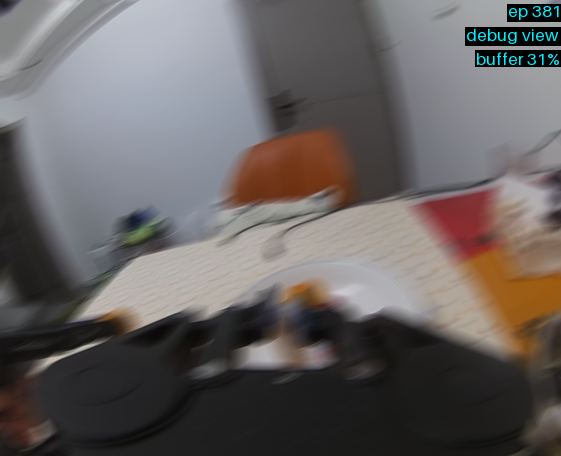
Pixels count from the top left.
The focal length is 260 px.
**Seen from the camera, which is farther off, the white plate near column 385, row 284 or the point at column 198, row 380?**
white plate near column 385, row 284

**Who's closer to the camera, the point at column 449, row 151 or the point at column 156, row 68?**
point at column 449, row 151

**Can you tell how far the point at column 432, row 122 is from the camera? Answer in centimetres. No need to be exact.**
113

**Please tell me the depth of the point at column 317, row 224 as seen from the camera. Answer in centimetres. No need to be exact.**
54

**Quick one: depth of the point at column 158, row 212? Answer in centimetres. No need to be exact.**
193

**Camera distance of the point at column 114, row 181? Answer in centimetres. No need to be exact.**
183

